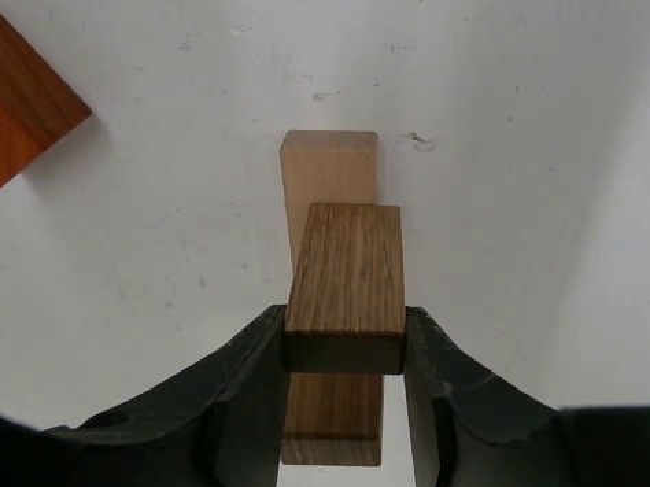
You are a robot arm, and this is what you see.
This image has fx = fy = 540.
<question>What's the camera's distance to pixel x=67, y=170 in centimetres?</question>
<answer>19.7 centimetres</answer>
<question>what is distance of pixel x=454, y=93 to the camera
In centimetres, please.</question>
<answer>16.4 centimetres</answer>
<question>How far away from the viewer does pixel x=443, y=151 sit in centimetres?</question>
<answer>17.5 centimetres</answer>
